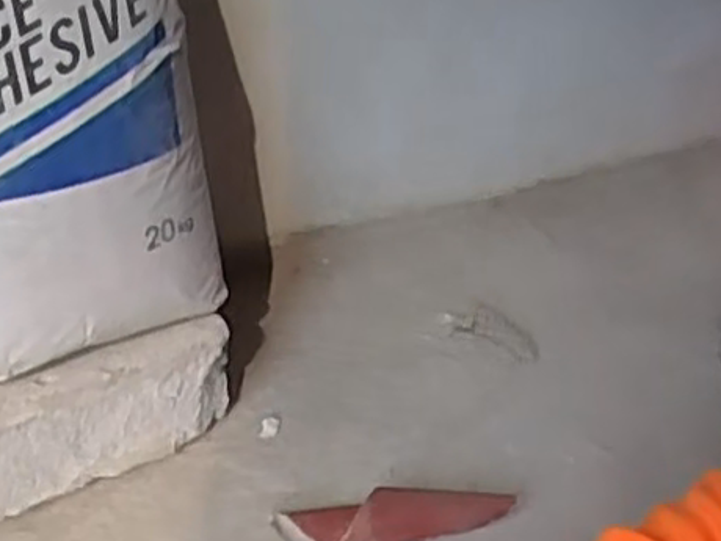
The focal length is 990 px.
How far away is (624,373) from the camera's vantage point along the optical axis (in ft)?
2.952

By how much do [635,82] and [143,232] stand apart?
2.060ft

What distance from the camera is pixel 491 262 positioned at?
99.0cm

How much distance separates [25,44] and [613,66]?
64.9cm

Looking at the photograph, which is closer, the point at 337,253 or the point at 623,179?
the point at 337,253

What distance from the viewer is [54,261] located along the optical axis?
2.116 ft

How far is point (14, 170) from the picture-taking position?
61.1 cm

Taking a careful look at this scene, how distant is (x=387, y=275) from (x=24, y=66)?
1.571 feet

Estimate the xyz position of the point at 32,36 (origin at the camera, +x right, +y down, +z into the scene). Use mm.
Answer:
(-190, -135, 583)

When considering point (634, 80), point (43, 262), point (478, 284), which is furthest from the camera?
point (634, 80)

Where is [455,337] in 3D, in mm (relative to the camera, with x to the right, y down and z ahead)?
(89, 63, 927)

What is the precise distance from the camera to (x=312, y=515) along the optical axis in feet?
2.456

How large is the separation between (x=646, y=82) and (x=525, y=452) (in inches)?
19.62

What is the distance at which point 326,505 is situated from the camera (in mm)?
761

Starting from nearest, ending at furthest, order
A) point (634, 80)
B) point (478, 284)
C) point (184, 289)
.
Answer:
point (184, 289) → point (478, 284) → point (634, 80)

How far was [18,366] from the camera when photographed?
67.9 cm

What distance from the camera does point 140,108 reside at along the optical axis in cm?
63.9

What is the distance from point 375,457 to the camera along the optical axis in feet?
2.625

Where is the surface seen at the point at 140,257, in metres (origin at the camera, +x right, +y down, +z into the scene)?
(-0.148, -0.009, 0.683)

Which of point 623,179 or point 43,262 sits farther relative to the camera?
point 623,179

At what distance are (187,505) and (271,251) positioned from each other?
0.312m

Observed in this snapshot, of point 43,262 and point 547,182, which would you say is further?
point 547,182

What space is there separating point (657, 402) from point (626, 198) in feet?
1.076
